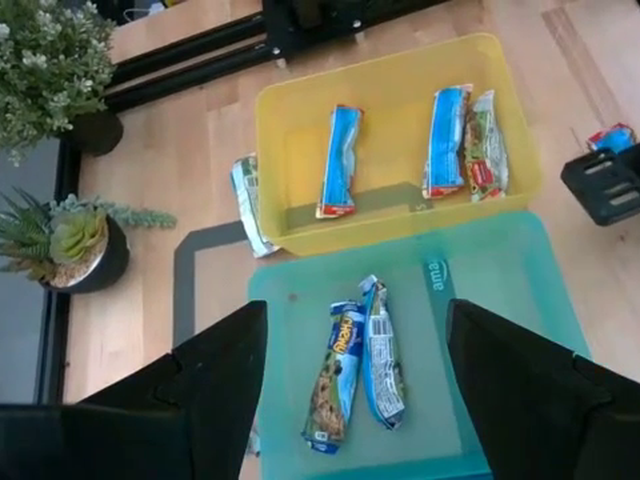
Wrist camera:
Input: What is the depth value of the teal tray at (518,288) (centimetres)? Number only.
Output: 39.4
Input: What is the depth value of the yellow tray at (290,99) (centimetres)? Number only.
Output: 48.2
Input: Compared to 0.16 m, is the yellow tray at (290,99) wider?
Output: Yes
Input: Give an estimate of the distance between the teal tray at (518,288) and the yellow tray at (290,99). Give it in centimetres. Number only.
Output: 30.8
